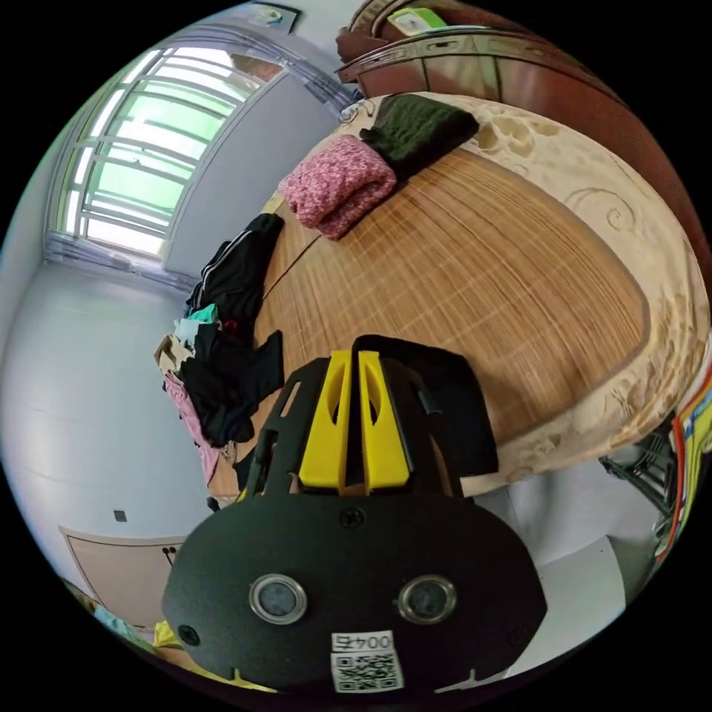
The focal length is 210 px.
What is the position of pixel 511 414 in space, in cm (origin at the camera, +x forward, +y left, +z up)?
(30.1, -28.2, -9.8)

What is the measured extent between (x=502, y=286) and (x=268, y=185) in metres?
2.235

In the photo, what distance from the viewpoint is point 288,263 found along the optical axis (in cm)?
88.9

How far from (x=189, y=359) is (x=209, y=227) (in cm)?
199.0

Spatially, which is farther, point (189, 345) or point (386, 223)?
point (189, 345)

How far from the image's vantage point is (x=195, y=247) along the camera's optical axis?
1885 millimetres

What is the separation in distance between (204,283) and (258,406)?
771mm

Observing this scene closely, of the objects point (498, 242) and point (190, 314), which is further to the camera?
point (190, 314)

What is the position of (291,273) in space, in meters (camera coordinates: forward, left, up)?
(0.858, 0.280, 0.389)

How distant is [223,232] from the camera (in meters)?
1.849

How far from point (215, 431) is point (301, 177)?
1285mm

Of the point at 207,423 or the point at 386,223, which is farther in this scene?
the point at 207,423

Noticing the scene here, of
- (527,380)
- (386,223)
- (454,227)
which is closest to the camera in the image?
(527,380)

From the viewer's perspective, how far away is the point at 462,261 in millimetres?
403

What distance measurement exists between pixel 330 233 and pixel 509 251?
56.7 cm

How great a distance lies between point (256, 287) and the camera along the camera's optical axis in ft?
3.275

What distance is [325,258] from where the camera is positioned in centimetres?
72.0

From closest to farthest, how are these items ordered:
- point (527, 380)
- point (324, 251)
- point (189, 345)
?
1. point (527, 380)
2. point (324, 251)
3. point (189, 345)

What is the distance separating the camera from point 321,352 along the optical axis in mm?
601

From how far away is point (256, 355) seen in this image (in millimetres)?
896

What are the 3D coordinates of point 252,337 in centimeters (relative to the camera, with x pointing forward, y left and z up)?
(100.4, 52.8, 12.1)

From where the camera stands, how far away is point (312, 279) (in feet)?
2.453

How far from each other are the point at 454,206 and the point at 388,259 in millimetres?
242
